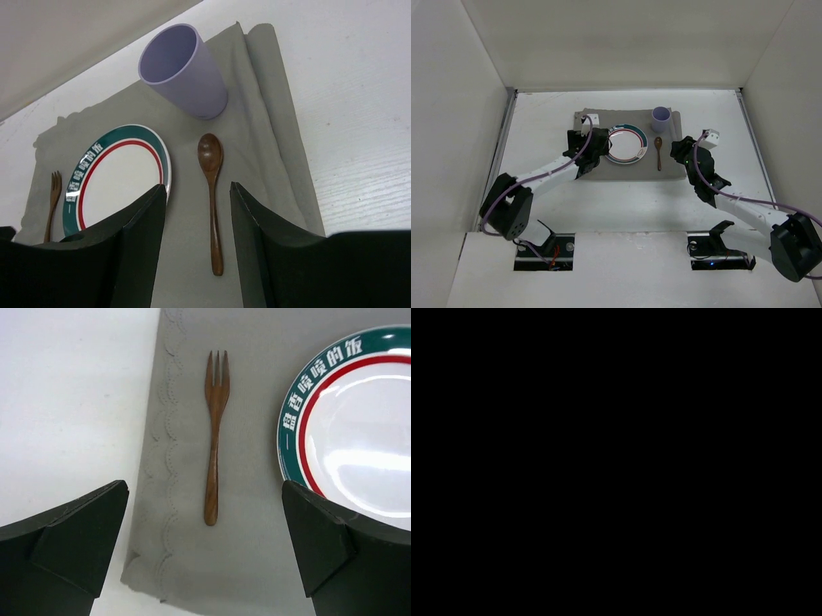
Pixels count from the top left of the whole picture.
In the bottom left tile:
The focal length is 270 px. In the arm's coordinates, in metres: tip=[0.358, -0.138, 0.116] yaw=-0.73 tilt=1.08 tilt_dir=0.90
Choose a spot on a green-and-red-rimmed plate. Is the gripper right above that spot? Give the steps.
Green-and-red-rimmed plate: at (366, 426)
Spot straight below the gripper: (224, 493)
Offset right in the picture ≈ 0.126 m
Offset up in the picture ≈ 0.057 m
Picture right, in the arm's axes = (cos(yaw), sin(yaw)) = (cos(-0.73), sin(-0.73)) = (0.745, -0.667)
Picture up, in the arm's axes = (-sin(yaw), cos(yaw)) = (0.667, 0.745)
Move = offset right · picture right + offset up · picture up = 0.126 · (0.745, -0.667) + 0.057 · (0.667, 0.745) = (0.132, -0.042) m
New position = tip + move = (0.358, -0.138) + (0.132, -0.042) = (0.490, -0.180) m
Distance to move = √(0.132² + (-0.042)²) = 0.139 m
Lined up (within 0.02 m)? 0.139 ≥ 0.02, so no
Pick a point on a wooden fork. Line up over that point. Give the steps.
Wooden fork: at (215, 436)
Spot straight below the gripper: (224, 493)
Offset right in the picture ≈ -0.007 m
Offset up in the picture ≈ 0.051 m
Picture right, in the arm's axes = (cos(yaw), sin(yaw)) = (cos(-0.73), sin(-0.73)) = (0.745, -0.667)
Picture up, in the arm's axes = (-sin(yaw), cos(yaw)) = (0.667, 0.745)
Move = offset right · picture right + offset up · picture up = -0.007 · (0.745, -0.667) + 0.051 · (0.667, 0.745) = (0.029, 0.043) m
New position = tip + move = (0.358, -0.138) + (0.029, 0.043) = (0.387, -0.095) m
Distance to move = √(0.029² + 0.043²) = 0.052 m
Lined up before moving (within 0.02 m)? 0.052 ≥ 0.02, so no
